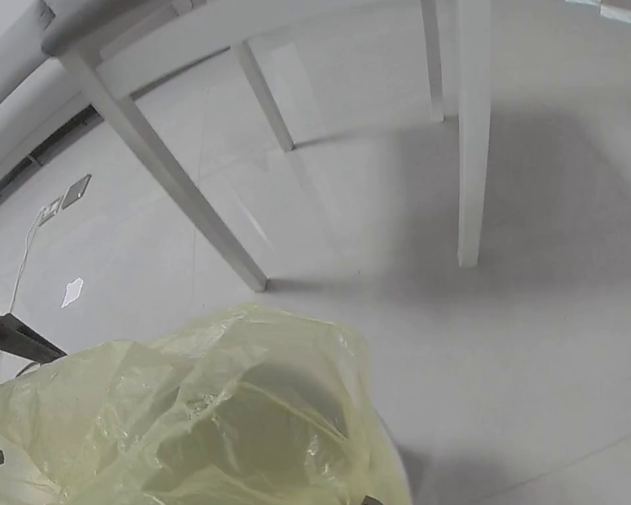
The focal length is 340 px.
The depth of the surface at column 408, row 402 is 37.7 cm.
Seen from the camera, the surface at column 498, row 187 lies at a depth of 52.8 cm.
The surface at column 409, row 16 has a depth from the camera of 113.7 cm.
The surface at column 545, row 139 has a depth from the camera of 56.4 cm.
The surface at column 198, row 72 lies at a distance from the surface at column 498, row 187 of about 142.9 cm.
